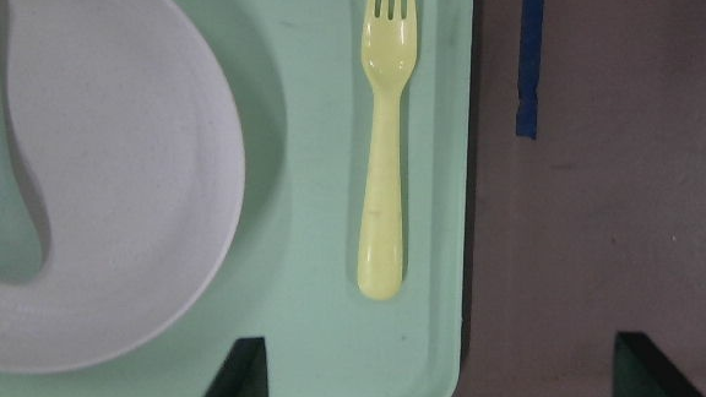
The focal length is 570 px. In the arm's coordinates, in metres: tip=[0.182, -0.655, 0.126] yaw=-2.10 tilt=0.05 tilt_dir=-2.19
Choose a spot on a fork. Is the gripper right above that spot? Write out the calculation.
Fork: pixel (387, 30)
Where the gripper would land: (409, 235)
Offset right in the picture ≈ -0.008 m
Offset up in the picture ≈ 0.099 m
Picture right, in the arm's axes = (cos(yaw), sin(yaw)) = (cos(-2.10), sin(-2.10)) = (-0.505, -0.863)
Picture up, in the arm's axes = (-sin(yaw), cos(yaw)) = (0.863, -0.505)
Move = offset right × picture right + offset up × picture up = -0.008 × (-0.505, -0.863) + 0.099 × (0.863, -0.505) = (0.089, -0.043) m
Target = tip + move = (0.182, -0.655) + (0.089, -0.043) = (0.271, -0.698) m
Length of the move = √(0.089² + (-0.043)²) = 0.099 m
Lined up (within 0.02 m)? 0.099 ≥ 0.02, so no
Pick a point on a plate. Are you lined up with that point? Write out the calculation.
Plate: pixel (124, 112)
Where the gripper would land: (409, 235)
Offset right in the picture ≈ -0.130 m
Offset up in the picture ≈ 0.065 m
Picture right, in the arm's axes = (cos(yaw), sin(yaw)) = (cos(-2.10), sin(-2.10)) = (-0.505, -0.863)
Picture up, in the arm's axes = (-sin(yaw), cos(yaw)) = (0.863, -0.505)
Move = offset right × picture right + offset up × picture up = -0.130 × (-0.505, -0.863) + 0.065 × (0.863, -0.505) = (0.122, 0.079) m
Target = tip + move = (0.182, -0.655) + (0.122, 0.079) = (0.304, -0.576) m
Length of the move = √(0.122² + 0.079²) = 0.145 m
Lined up (within 0.02 m)? 0.145 ≥ 0.02, so no
